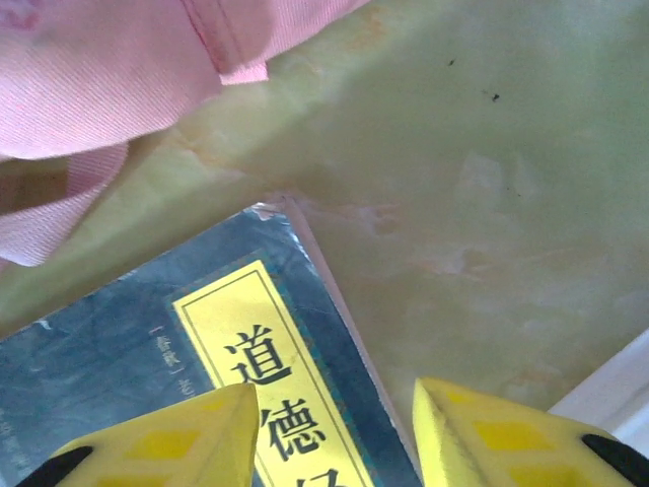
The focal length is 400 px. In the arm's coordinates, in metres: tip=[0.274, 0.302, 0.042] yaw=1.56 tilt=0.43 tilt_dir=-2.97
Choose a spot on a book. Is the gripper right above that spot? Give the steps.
Book: pixel (241, 304)
Spot straight below the gripper: (339, 372)
Gap right in the picture ~ -0.027 m
Gap up in the picture ~ 0.020 m
Picture right, in the arm's axes = (cos(yaw), sin(yaw)) = (cos(1.56), sin(1.56)) = (0.011, 1.000)
Picture up, in the arm's axes = (-sin(yaw), cos(yaw)) = (-1.000, 0.011)
Move = gap right * picture right + gap up * picture up = -0.027 * (0.011, 1.000) + 0.020 * (-1.000, 0.011) = (-0.020, -0.027) m
Goal = tip + move = (0.274, 0.302) + (-0.020, -0.027) = (0.254, 0.275) m
Length of the move = sqrt((-0.020)**2 + (-0.027)**2) = 0.034 m
Lined up (within 0.02 m)? 0.034 >= 0.02, so no
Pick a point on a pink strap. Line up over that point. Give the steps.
Pink strap: pixel (32, 232)
Spot straight below the gripper: (339, 372)
Gap right in the picture ~ -0.087 m
Gap up in the picture ~ 0.042 m
Picture right, in the arm's axes = (cos(yaw), sin(yaw)) = (cos(1.56), sin(1.56)) = (0.011, 1.000)
Picture up, in the arm's axes = (-sin(yaw), cos(yaw)) = (-1.000, 0.011)
Move = gap right * picture right + gap up * picture up = -0.087 * (0.011, 1.000) + 0.042 * (-1.000, 0.011) = (-0.043, -0.087) m
Goal = tip + move = (0.274, 0.302) + (-0.043, -0.087) = (0.231, 0.215) m
Length of the move = sqrt((-0.043)**2 + (-0.087)**2) = 0.097 m
Lined up before moving (within 0.02 m)? 0.097 >= 0.02, so no
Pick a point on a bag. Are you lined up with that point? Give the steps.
Bag: pixel (97, 73)
Spot straight below the gripper: (339, 372)
Gap right in the picture ~ -0.042 m
Gap up in the picture ~ 0.070 m
Picture right, in the arm's axes = (cos(yaw), sin(yaw)) = (cos(1.56), sin(1.56)) = (0.011, 1.000)
Picture up, in the arm's axes = (-sin(yaw), cos(yaw)) = (-1.000, 0.011)
Move = gap right * picture right + gap up * picture up = -0.042 * (0.011, 1.000) + 0.070 * (-1.000, 0.011) = (-0.070, -0.041) m
Goal = tip + move = (0.274, 0.302) + (-0.070, -0.041) = (0.204, 0.261) m
Length of the move = sqrt((-0.070)**2 + (-0.041)**2) = 0.081 m
Lined up (within 0.02 m)? 0.081 >= 0.02, so no
